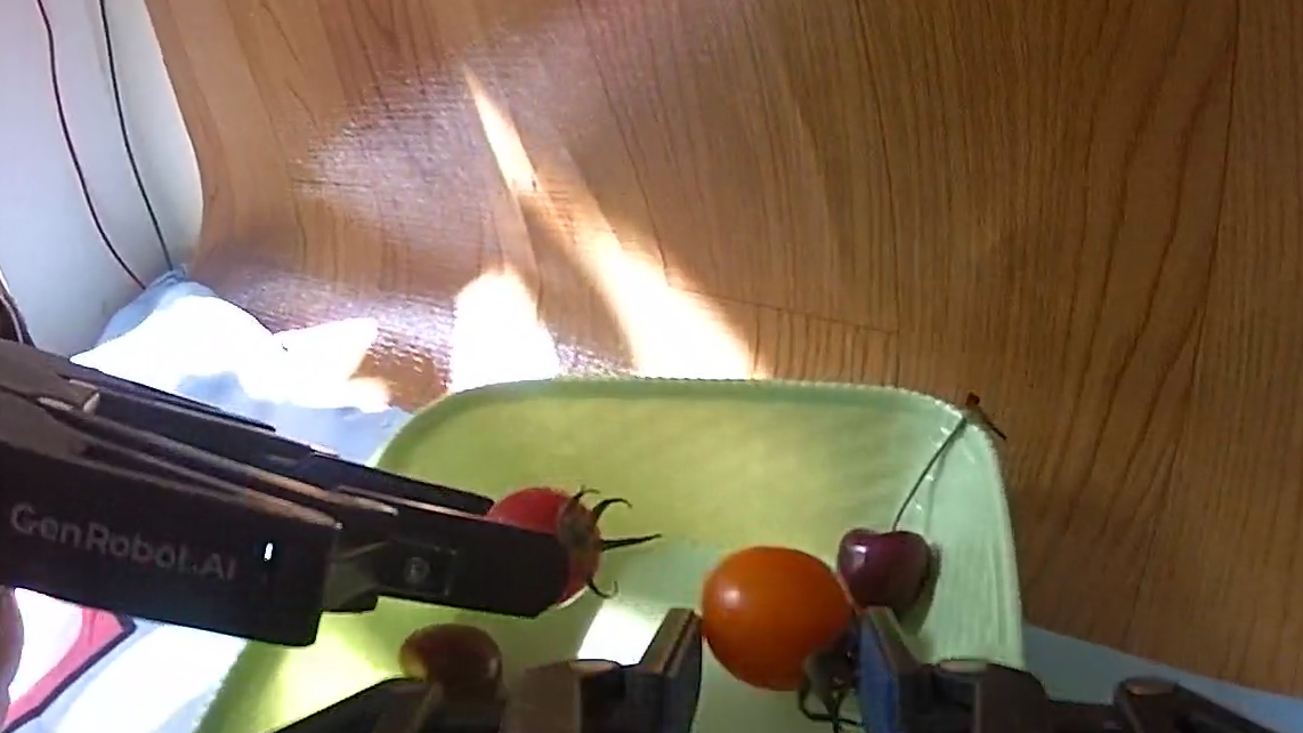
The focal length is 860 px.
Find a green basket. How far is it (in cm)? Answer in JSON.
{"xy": [721, 465], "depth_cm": 25.3}
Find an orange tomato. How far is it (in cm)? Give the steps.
Pixel: (771, 604)
Edge pixels: (725, 667), (813, 556)
Apparent size = √((813 - 725)² + (667 - 556)²) = 142 px
Real size ≈ 2.4 cm
Distance from the camera = focal length · real size / apparent size = 860 · 2.4 / 142 = 14.5 cm
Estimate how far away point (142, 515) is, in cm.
8.7
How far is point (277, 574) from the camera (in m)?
0.10
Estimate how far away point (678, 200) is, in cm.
27.0
